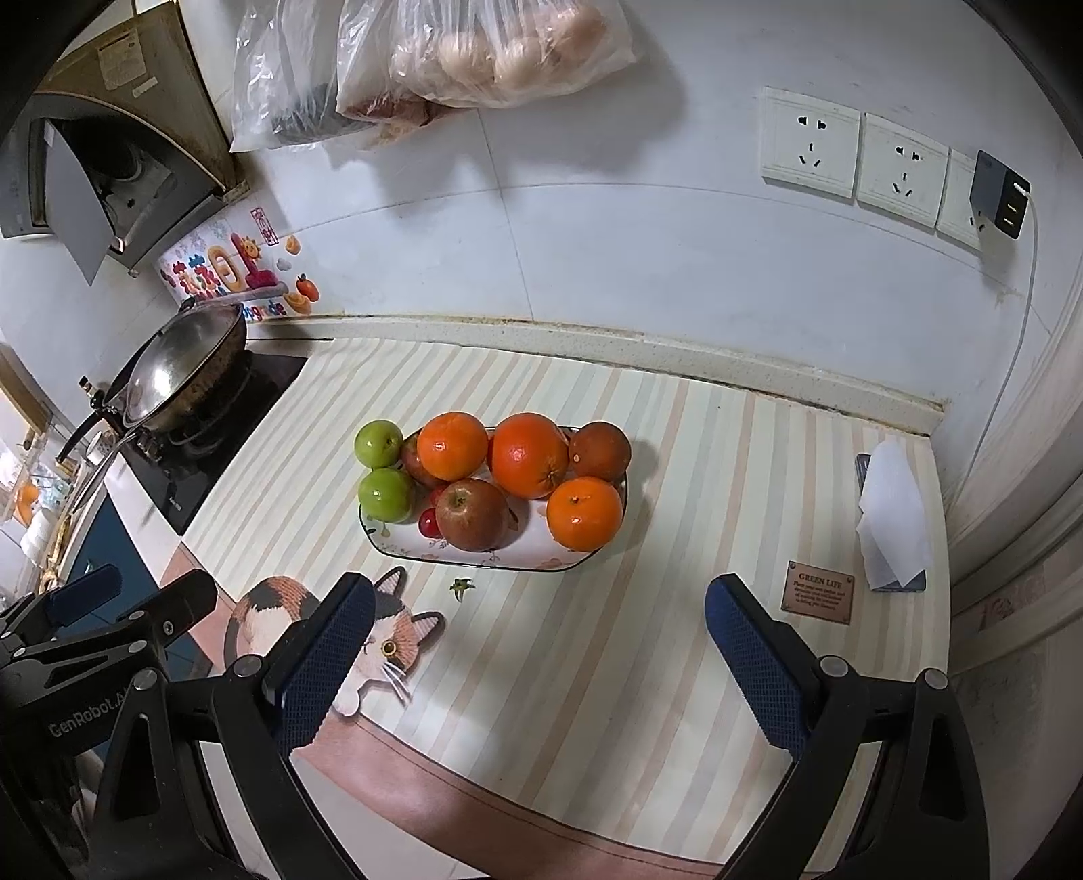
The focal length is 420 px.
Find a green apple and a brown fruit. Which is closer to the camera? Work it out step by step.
Green apple: pixel (378, 444), depth ≈ 39.2 cm
Brown fruit: pixel (600, 450), depth ≈ 34.1 cm
Compare the depths: 34.1 < 39.2
Closer: brown fruit
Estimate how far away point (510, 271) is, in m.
0.459
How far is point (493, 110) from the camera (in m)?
0.291
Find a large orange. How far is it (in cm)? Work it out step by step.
Position in the image: (528, 453)
Opposite edges: (528, 413), (528, 498)
Apparent size = 498 − 413 = 85 px
Physical size ≈ 7.5 cm
Distance from the camera = focal length × physical size ÷ apparent size = 420 × 7.5 ÷ 85 = 37.1 cm
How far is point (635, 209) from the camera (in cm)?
33.9
